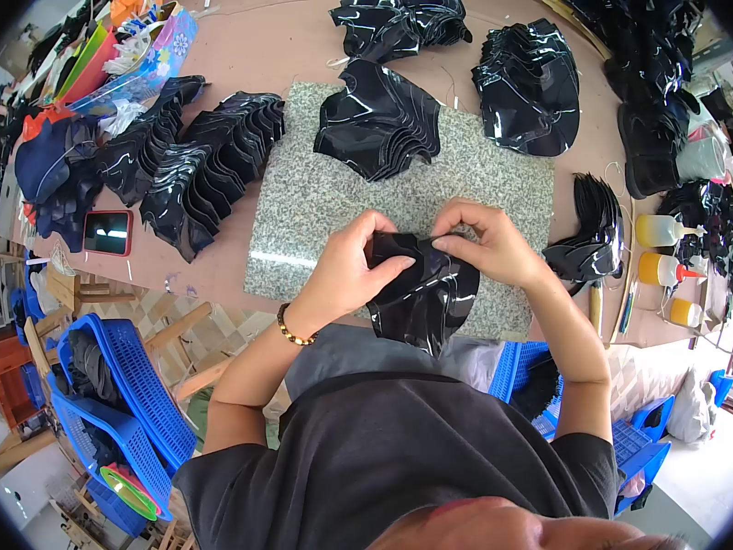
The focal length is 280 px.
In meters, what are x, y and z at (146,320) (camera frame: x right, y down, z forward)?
(-1.021, 0.208, 0.998)

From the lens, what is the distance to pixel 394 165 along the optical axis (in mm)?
280

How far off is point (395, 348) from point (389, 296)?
7.9cm

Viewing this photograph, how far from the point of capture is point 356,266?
0.264 meters

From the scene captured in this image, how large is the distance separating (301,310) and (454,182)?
240 millimetres

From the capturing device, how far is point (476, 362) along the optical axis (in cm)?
39.6

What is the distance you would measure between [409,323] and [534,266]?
0.517 feet

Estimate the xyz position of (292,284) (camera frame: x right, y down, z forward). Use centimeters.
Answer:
(-9.2, 1.1, 34.3)

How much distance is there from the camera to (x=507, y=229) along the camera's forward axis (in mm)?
242

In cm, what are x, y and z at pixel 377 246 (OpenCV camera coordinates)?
(1.2, -3.0, 29.5)

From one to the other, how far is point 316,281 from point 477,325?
0.719ft

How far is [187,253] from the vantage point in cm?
34.3

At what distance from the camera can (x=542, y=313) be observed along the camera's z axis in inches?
10.93

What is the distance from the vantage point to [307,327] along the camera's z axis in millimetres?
275

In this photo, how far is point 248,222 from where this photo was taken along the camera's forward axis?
0.355m

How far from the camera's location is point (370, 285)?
27.3 cm

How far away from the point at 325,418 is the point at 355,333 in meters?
0.177
